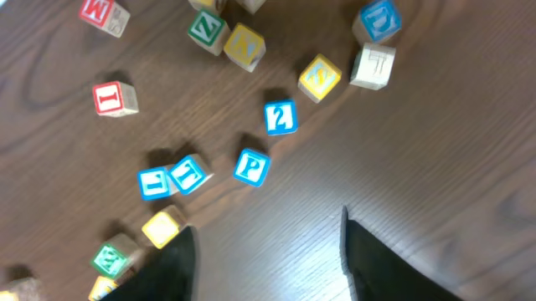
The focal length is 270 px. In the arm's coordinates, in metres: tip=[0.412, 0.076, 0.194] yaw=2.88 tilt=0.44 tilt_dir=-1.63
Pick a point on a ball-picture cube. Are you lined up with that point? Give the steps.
Ball-picture cube: pixel (374, 58)
Spot straight below the gripper: (283, 182)
Error right in the image: about 0.086 m
Error up in the image: about 0.122 m
Image right, in the arm's axes = (cos(yaw), sin(yaw)) = (cos(2.88), sin(2.88)) = (-0.966, 0.259)
Image up, in the arm's axes = (-sin(yaw), cos(yaw)) = (-0.259, -0.966)
Move = error right * image right + error up * image up = 0.086 * (-0.966, 0.259) + 0.122 * (-0.259, -0.966) = (-0.115, -0.096) m
New position = tip + move = (0.412, 0.076) + (-0.115, -0.096) = (0.297, -0.020) m
Length of the move = sqrt((-0.115)^2 + (-0.096)^2) = 0.150 m
Lined up (within 0.02 m)? 0.150 >= 0.02, so no
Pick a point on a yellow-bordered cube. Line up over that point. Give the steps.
Yellow-bordered cube: pixel (321, 75)
Spot straight below the gripper: (283, 182)
Error right in the image: about 0.036 m
Error up in the image: about 0.107 m
Image right, in the arm's axes = (cos(yaw), sin(yaw)) = (cos(2.88), sin(2.88)) = (-0.966, 0.259)
Image up, in the arm's axes = (-sin(yaw), cos(yaw)) = (-0.259, -0.966)
Move = error right * image right + error up * image up = 0.036 * (-0.966, 0.259) + 0.107 * (-0.259, -0.966) = (-0.062, -0.094) m
New position = tip + move = (0.412, 0.076) + (-0.062, -0.094) = (0.350, -0.018) m
Length of the move = sqrt((-0.062)^2 + (-0.094)^2) = 0.113 m
Lined up to begin with (within 0.02 m)? 0.113 >= 0.02, so no
